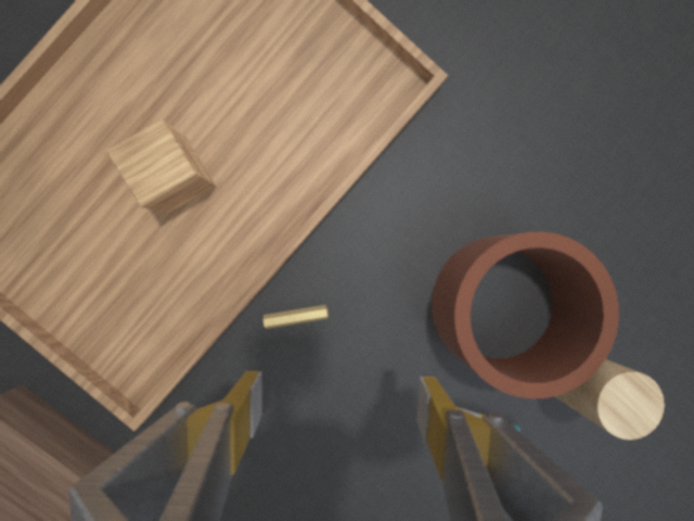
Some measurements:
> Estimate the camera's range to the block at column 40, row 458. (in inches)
Looks like 8.4 inches.
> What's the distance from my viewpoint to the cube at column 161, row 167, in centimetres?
Maybe 20.3 centimetres.
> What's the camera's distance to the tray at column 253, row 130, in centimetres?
Looks like 24.0 centimetres.
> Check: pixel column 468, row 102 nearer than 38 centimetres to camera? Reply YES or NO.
YES
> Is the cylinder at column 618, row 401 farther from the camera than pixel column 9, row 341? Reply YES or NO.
NO
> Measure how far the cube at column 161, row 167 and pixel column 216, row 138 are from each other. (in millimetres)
Around 49 millimetres, point to point.
